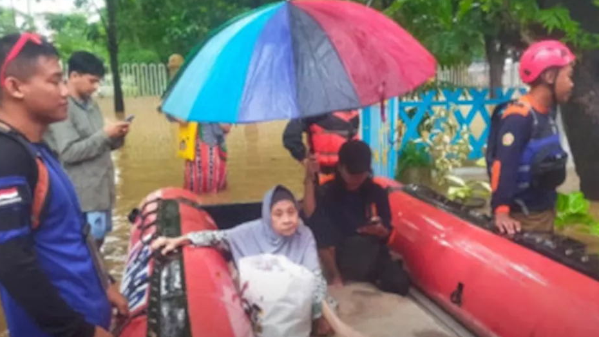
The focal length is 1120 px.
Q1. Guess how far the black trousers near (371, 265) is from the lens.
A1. 4.75 meters

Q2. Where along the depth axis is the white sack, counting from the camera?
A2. 4.50 meters

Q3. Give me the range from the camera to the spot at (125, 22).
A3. 4.29 meters

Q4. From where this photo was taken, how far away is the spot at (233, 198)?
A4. 4.62 meters

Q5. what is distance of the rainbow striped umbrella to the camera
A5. 4.32 meters

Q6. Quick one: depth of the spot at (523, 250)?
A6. 5.10 meters

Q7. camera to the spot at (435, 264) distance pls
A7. 5.12 meters

